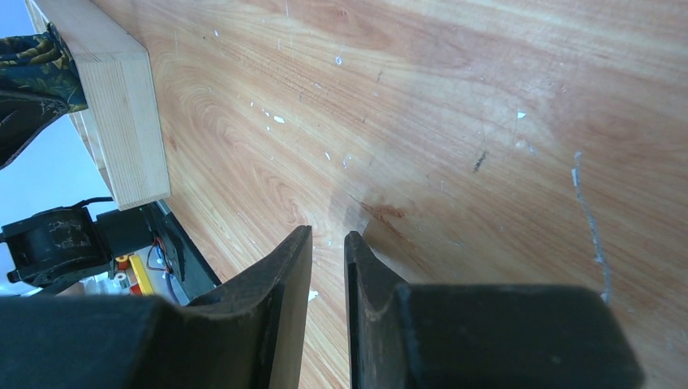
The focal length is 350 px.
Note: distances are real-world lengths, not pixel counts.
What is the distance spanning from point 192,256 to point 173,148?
13.7cm

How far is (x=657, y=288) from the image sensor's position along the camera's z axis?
0.076m

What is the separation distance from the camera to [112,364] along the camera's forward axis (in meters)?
0.030

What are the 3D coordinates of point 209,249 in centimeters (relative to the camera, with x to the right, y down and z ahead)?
(-12.7, 5.5, 33.8)

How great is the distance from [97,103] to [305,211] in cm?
23.8

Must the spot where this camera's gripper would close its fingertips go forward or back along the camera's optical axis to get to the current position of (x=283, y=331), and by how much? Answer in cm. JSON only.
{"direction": "back", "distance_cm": 6.2}

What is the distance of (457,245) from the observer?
0.372 feet

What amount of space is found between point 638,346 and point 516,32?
0.264ft

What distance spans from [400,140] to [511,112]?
0.038 m

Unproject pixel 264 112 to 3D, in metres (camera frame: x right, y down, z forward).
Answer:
(-0.039, -0.042, 0.181)

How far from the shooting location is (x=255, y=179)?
214 mm

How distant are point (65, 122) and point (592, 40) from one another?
0.789 m

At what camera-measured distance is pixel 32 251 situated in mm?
383

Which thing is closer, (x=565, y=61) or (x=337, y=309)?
(x=565, y=61)

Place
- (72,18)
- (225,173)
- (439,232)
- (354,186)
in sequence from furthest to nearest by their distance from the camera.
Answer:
(72,18) → (225,173) → (354,186) → (439,232)

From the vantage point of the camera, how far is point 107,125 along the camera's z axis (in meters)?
0.309

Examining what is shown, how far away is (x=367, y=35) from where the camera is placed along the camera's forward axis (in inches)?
4.55

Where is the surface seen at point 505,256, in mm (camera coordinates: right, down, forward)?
(48, 19, 102)

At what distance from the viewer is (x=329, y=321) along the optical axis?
0.645 ft

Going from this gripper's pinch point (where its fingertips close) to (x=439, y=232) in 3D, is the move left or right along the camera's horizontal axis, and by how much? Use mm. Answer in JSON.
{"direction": "right", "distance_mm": 39}

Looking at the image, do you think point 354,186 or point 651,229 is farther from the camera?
point 354,186

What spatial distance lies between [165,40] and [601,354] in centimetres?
30.4

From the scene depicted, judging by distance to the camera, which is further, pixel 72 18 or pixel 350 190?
pixel 72 18

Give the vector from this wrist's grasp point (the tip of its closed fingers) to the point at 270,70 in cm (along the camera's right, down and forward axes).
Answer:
(-2.7, -7.6, 1.6)

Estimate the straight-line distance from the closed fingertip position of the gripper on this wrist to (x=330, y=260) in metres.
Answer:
0.031

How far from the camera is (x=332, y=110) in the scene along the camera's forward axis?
0.140 meters

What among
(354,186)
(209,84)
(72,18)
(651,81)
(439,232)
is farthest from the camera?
(72,18)
